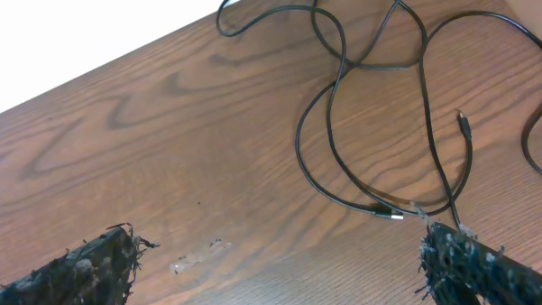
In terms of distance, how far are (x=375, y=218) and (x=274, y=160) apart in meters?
0.142

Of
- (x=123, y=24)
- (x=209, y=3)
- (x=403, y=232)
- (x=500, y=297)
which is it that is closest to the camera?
(x=500, y=297)

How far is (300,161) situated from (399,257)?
0.161 m

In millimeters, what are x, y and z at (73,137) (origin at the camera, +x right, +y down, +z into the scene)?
(-279, -21, 411)

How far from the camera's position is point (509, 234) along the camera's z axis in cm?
33.4

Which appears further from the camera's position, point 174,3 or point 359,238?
point 174,3

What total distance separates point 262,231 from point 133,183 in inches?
7.28

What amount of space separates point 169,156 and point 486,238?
40.0 centimetres

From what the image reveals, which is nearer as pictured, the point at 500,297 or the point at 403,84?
the point at 500,297

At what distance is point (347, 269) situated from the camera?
1.131ft

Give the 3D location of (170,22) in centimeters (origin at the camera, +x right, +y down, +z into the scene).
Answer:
(-14.0, -18.3, 40.5)

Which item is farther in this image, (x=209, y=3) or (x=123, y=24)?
(x=209, y=3)

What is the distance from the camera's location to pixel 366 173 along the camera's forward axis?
36.3cm

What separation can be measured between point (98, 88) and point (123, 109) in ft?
0.173

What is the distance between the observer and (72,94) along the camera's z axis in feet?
1.389

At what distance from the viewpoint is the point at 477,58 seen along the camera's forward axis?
37.6cm

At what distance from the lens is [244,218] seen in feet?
1.205

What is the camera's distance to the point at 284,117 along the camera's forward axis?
386 mm

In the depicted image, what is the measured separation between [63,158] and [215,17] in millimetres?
293

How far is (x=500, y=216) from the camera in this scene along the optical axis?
0.339 metres

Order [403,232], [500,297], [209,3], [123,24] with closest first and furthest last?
[500,297] < [403,232] < [123,24] < [209,3]

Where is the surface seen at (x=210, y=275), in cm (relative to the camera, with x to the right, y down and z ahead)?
(-7.4, 15.0, 35.9)

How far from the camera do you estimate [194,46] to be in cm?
41.9
